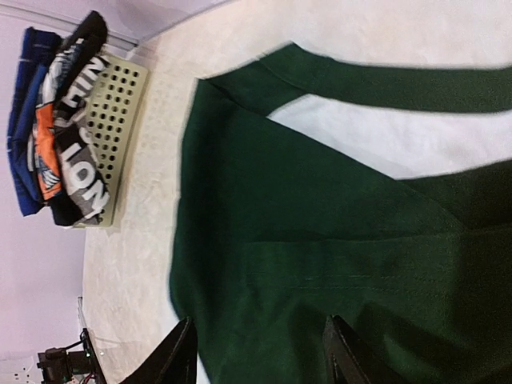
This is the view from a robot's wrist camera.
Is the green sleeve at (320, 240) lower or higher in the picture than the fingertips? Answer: Higher
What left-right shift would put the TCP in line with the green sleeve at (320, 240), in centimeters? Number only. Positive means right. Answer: 2.9
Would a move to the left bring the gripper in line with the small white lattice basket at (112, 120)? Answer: Yep
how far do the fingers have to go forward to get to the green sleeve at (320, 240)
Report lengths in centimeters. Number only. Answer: 4.1
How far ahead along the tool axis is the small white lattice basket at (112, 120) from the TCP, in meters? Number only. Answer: 0.317
